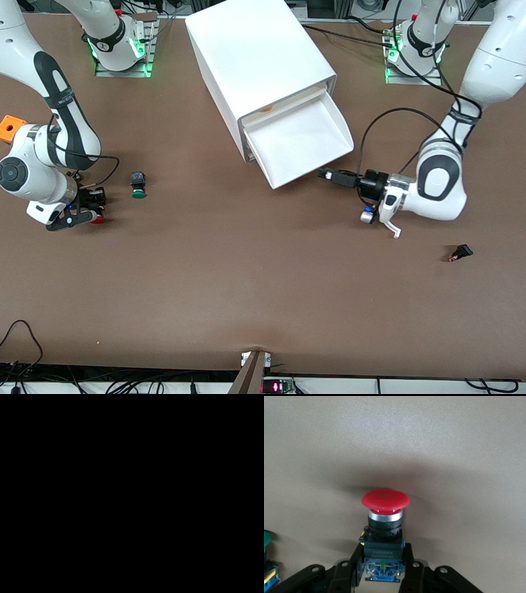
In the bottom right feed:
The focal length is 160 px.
From where the camera stands, is the point at (463,536) or the red button near (385,498) closer?
the red button near (385,498)

Distance of the point at (362,471) from the lens? Measure in millimetres. A rough figure will do. Say it as you would aloud.
one hundred forty-four millimetres

What is the direct line distance between the point at (282,453) and the red button near (385,498)? Measure in millimetres. A rough figure will do. Say it as you would aloud.
one hundred four millimetres

